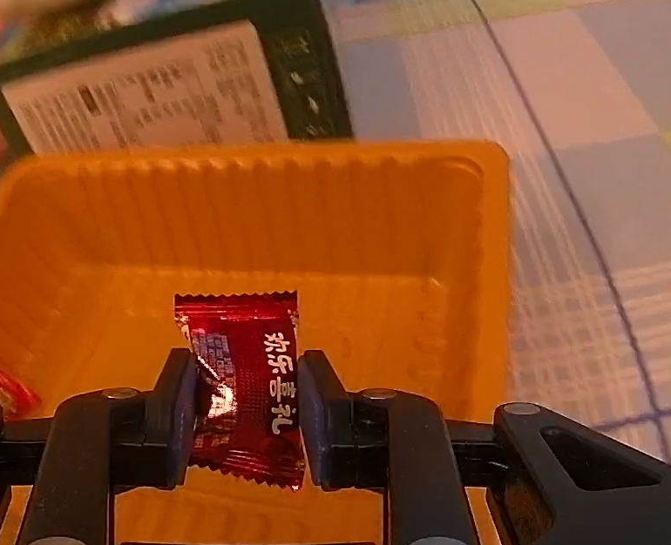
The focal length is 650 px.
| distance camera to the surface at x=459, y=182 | 10.8 inches. |
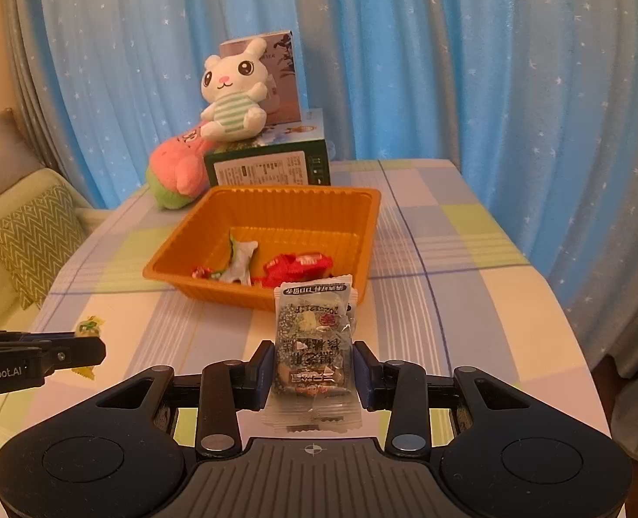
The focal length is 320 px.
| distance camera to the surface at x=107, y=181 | 46.8 inches. |
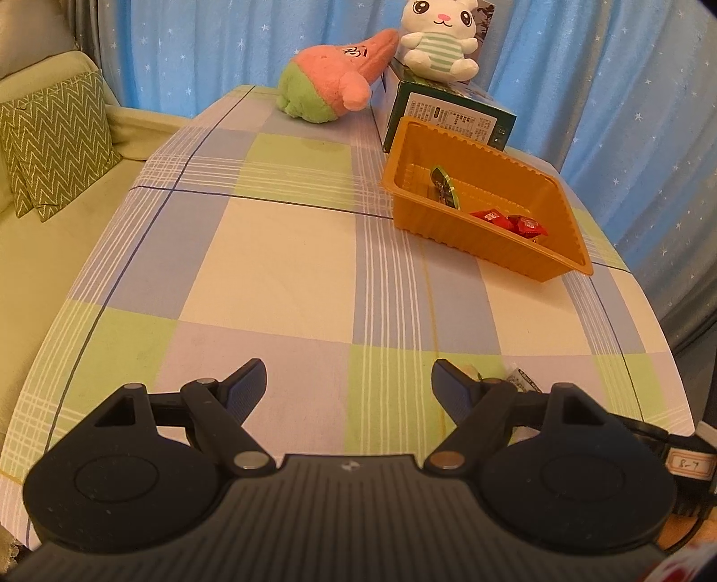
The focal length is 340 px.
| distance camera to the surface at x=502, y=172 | 18.0 inches. |
